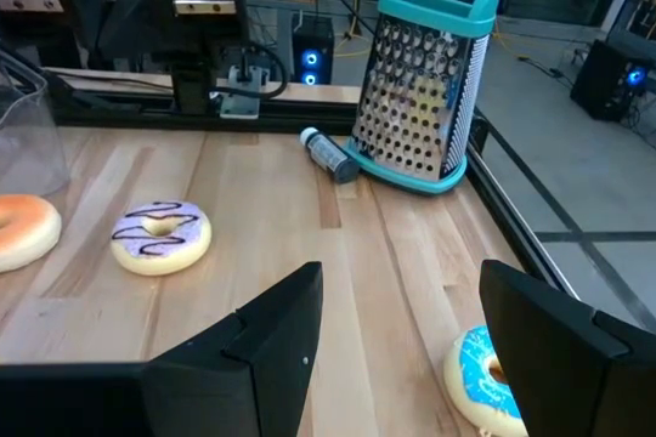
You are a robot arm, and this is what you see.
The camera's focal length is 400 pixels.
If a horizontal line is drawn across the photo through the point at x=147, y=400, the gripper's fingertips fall above it.
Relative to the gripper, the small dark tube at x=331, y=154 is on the left.
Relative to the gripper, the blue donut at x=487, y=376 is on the right.
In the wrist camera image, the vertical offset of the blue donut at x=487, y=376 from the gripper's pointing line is 0.149 meters down.
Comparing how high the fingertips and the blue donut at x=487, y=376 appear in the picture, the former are higher.
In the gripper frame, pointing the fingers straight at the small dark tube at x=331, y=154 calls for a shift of 0.061 meters left and 0.040 meters down.
